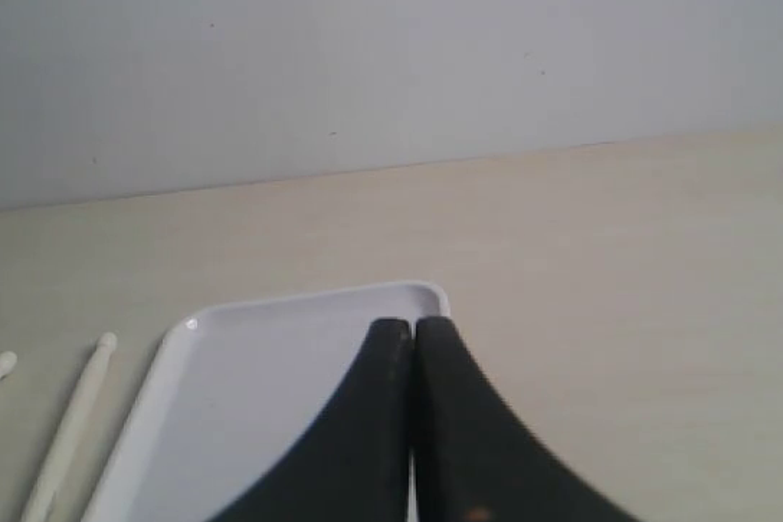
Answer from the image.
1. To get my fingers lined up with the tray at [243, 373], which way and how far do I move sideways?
10.1cm left
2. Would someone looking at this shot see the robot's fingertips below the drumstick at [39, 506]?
nope
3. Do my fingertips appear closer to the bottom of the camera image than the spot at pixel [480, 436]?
nope
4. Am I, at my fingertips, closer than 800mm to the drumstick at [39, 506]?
yep
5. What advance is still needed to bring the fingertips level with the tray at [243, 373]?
27.5cm
